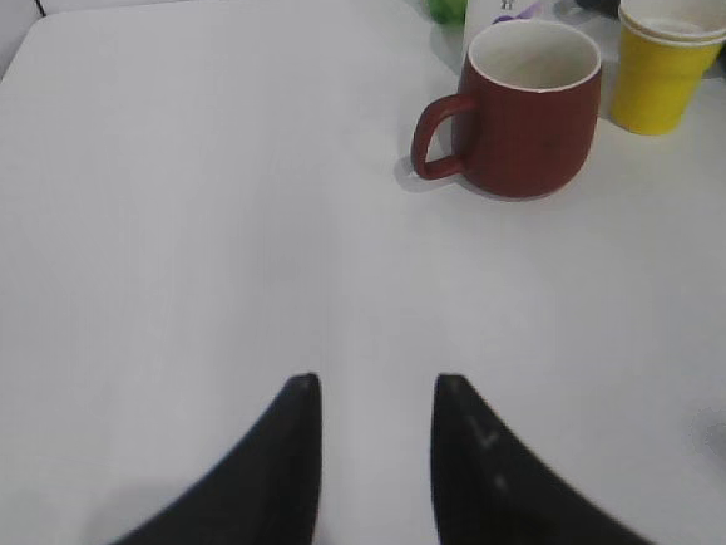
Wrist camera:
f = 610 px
- foreground pick, the point at (x=294, y=75) vs the point at (x=48, y=314): The point at (x=48, y=314).
- spatial distance the point at (x=48, y=314) to the point at (x=588, y=347): 29.0 cm.
- straight-line distance the point at (x=683, y=32) to the point at (x=340, y=320): 29.0 cm.
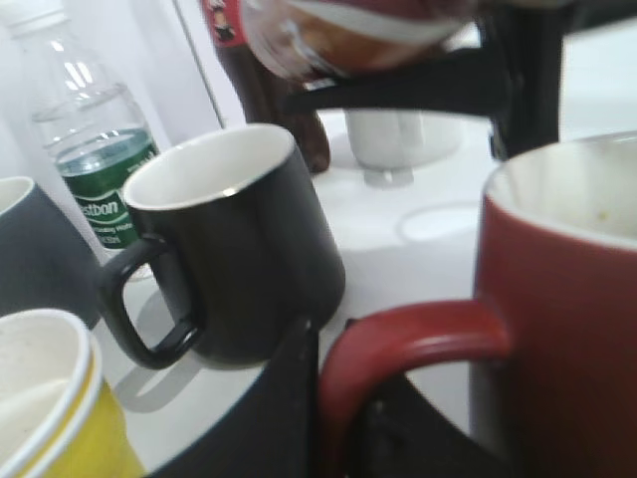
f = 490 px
- foreground pick, the point at (x=545, y=114) vs the point at (x=606, y=35): The point at (x=545, y=114).
- spatial distance the point at (x=158, y=366) to the point at (x=77, y=153): 11.4 cm.
- straight-line distance the point at (x=545, y=114) to the point at (x=21, y=253): 20.4 cm.
